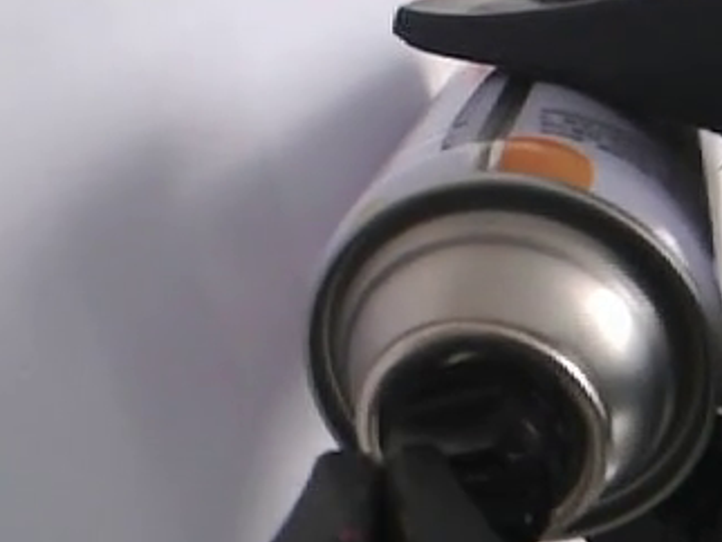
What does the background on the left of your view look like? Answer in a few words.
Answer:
A plain, pale grey-white surface with shadows
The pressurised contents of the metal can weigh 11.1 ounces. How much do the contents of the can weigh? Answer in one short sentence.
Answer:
The contents of the can weigh 11.1 ounces.
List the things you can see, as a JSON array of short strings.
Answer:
["metal spray can", "black gripper parts", "pale, plain surface"]
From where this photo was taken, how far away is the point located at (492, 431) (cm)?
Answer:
~13.4 cm
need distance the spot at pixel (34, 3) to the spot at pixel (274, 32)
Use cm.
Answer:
~6.1 cm
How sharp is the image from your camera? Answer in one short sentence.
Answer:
The image is rather soft and blurry, especially along the bottom edge.
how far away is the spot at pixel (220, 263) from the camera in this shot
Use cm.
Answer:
~24.4 cm
